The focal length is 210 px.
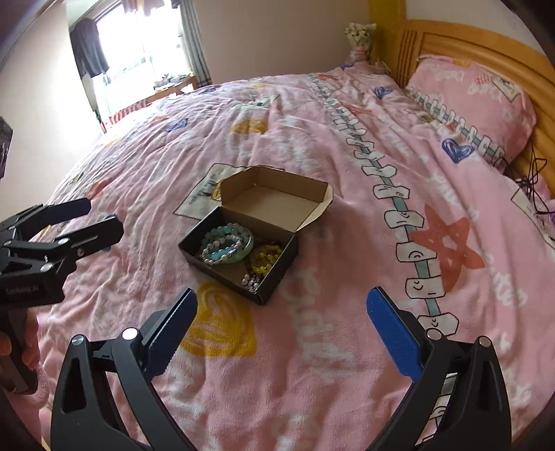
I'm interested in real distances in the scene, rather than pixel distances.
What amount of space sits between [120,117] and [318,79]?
2159 millimetres

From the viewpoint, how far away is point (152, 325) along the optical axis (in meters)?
0.074

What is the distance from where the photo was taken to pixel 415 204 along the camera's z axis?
0.330 meters

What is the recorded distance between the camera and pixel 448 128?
0.474 metres

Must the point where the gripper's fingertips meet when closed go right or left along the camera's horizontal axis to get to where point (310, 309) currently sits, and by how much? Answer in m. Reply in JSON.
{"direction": "right", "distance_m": 0.038}

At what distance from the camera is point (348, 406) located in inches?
6.42

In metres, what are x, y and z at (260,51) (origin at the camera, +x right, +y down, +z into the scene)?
(-0.160, -1.509, 1.345)

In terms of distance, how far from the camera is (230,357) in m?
0.217

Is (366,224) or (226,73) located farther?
(226,73)

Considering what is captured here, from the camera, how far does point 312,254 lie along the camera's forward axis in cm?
30.8

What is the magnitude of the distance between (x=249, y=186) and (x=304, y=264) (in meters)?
0.192

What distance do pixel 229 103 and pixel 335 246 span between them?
83.6cm

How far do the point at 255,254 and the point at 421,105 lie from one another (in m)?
0.927

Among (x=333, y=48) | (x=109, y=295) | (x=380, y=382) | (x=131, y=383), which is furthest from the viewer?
(x=333, y=48)

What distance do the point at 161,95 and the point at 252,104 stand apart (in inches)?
61.00

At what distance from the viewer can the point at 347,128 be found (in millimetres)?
526

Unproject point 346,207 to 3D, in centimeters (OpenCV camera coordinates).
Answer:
(11.5, -3.7, 35.2)

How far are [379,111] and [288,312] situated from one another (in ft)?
2.346

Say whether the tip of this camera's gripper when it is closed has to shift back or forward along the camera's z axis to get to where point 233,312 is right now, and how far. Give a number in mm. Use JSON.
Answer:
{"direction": "forward", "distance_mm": 125}

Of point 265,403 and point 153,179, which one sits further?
point 153,179

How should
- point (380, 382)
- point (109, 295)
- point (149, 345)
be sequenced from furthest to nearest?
point (109, 295), point (380, 382), point (149, 345)

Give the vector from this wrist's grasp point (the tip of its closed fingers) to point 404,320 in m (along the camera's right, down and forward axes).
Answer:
(0.054, 0.004, -0.053)

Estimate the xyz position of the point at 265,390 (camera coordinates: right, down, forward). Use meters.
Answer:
(-0.015, 0.181, 0.188)

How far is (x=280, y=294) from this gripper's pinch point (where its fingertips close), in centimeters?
14.8

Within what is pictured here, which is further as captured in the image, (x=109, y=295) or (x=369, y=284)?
(x=109, y=295)

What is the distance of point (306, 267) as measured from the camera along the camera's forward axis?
11.55 inches

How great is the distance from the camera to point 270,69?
4.802 ft
